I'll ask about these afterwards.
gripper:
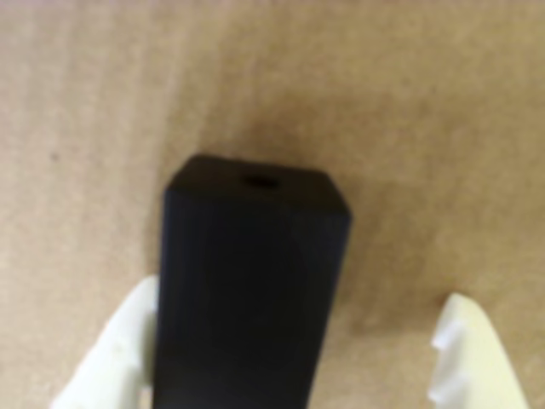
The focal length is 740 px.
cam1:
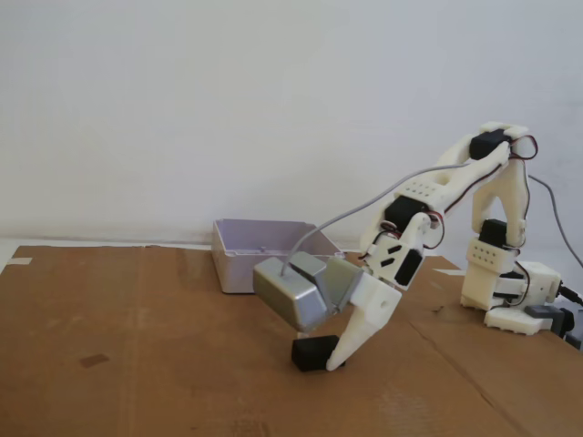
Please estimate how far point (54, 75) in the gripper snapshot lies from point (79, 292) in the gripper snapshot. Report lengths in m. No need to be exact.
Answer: 0.03
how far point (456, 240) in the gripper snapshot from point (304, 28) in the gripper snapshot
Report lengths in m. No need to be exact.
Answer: 0.03
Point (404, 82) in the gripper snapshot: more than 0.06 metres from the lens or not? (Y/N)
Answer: Y
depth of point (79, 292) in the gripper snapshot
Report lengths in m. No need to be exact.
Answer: 0.10
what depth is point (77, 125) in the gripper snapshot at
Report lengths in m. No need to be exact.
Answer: 0.09
